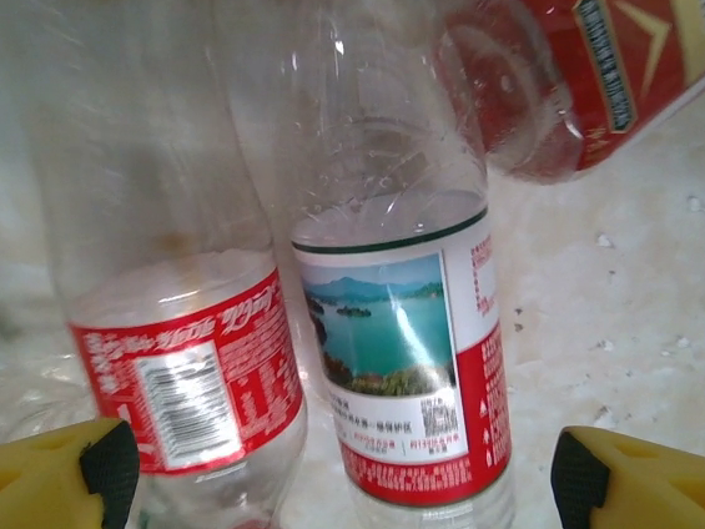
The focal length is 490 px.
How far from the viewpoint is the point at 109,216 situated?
6.49 inches

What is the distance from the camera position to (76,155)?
158 millimetres

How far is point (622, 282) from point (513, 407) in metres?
0.078

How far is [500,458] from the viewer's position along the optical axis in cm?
16.3

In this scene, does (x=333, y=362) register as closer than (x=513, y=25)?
No

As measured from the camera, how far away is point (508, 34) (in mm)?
132

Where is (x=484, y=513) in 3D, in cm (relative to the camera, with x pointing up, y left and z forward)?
(-8.3, -4.4, 16.3)

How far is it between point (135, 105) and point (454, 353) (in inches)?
5.05

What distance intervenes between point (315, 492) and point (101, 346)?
0.437 feet

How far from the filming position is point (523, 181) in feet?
0.674

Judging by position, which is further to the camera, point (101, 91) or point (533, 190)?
point (533, 190)

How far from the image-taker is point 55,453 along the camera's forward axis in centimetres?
7.4

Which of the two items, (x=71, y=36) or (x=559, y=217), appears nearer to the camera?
(x=71, y=36)

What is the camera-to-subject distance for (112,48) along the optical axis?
0.501ft

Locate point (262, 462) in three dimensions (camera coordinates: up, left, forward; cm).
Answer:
(-5.8, 2.7, 14.4)

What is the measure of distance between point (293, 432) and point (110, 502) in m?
0.070

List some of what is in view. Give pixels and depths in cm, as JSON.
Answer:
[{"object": "table", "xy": [649, 313], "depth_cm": 24.3}]

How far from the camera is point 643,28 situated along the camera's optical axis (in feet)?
0.422
